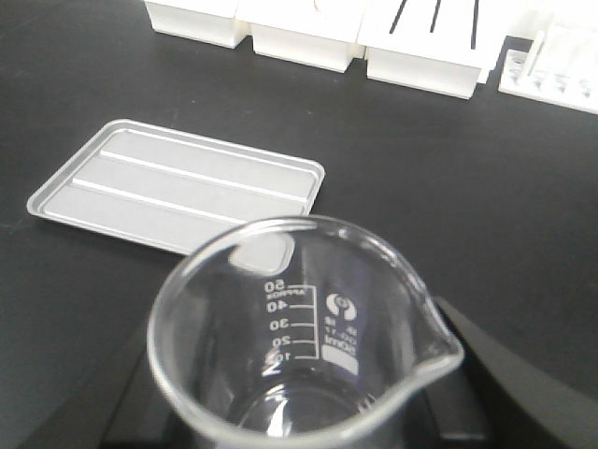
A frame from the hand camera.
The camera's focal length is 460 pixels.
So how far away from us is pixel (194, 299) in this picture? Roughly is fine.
10 cm.
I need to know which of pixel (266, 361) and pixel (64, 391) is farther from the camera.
Pixel (64, 391).
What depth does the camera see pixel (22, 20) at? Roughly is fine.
69 cm.
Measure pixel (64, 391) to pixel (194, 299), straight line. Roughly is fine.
25 cm.
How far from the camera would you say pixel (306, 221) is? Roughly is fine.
12 cm.
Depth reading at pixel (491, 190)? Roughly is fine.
45 cm.
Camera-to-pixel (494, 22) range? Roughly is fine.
52 cm.
